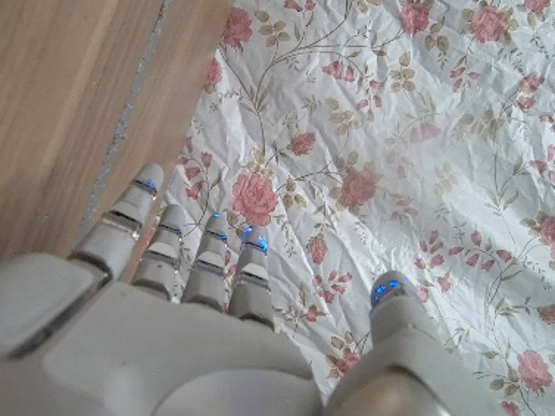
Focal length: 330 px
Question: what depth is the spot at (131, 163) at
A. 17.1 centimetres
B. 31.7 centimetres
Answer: B

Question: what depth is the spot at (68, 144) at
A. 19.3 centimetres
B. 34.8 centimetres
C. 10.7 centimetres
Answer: A

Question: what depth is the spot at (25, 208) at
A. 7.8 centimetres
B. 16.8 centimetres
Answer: B

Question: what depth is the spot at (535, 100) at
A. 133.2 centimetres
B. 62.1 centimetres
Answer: B

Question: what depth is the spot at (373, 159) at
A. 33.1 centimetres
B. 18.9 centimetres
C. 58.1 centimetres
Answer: C

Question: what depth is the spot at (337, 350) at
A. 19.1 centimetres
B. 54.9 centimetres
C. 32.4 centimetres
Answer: B

